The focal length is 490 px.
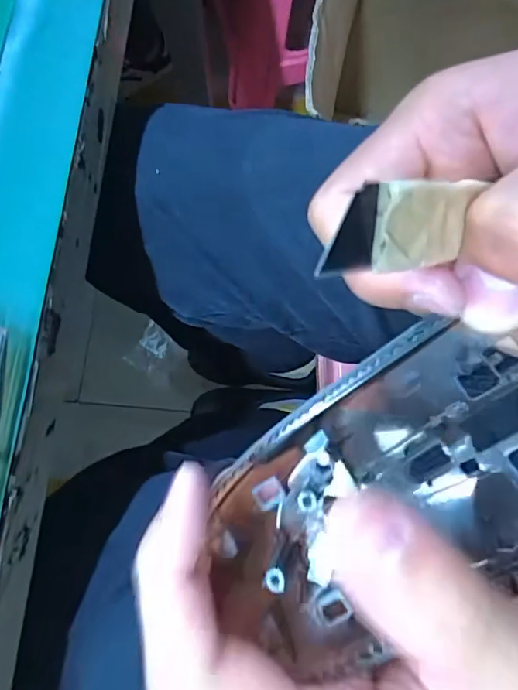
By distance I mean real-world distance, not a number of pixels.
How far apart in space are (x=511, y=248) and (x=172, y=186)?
250mm

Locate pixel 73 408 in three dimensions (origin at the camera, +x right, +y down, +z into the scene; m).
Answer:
(-0.352, 0.108, 0.938)

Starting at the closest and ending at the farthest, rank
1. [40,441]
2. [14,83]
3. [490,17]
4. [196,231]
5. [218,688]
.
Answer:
[218,688] < [14,83] < [196,231] < [490,17] < [40,441]

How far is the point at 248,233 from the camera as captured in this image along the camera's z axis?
1.044ft

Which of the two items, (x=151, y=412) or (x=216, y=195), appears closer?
(x=216, y=195)

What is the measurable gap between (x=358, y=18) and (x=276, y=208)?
0.539 m

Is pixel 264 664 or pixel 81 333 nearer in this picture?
pixel 264 664

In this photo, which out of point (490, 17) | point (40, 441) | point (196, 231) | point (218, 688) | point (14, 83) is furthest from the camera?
point (40, 441)

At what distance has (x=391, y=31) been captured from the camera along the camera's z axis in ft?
2.222

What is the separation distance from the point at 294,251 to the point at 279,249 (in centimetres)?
1.0

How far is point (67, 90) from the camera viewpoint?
25.4 cm

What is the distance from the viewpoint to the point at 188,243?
323 millimetres

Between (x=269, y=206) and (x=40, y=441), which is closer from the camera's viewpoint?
(x=269, y=206)

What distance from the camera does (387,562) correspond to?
0.334 ft

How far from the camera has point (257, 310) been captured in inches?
14.52

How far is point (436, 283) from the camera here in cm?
11.4

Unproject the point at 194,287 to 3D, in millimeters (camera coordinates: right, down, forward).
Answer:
(-48, -45, 355)

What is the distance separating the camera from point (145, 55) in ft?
3.057

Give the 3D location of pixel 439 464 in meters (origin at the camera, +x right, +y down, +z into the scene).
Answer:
(0.048, 0.030, 0.143)

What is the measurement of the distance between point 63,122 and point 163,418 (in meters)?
0.758

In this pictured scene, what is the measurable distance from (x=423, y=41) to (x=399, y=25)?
4.9 centimetres

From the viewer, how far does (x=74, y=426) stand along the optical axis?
0.940m

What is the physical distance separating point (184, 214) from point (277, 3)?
2.093 ft
